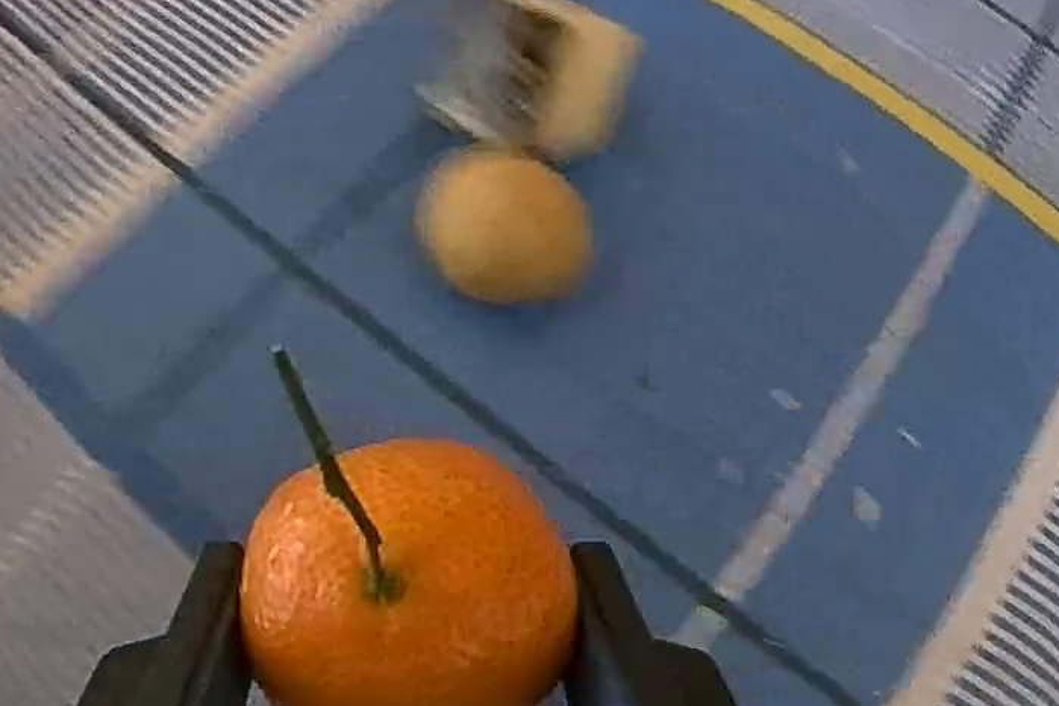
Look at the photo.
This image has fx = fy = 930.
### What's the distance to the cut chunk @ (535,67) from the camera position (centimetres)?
15.1

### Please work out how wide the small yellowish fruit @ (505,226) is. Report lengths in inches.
1.2

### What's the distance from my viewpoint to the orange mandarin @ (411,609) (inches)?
3.9

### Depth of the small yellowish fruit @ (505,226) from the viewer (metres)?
0.151

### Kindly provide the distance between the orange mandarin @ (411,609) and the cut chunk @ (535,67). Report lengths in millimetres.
93

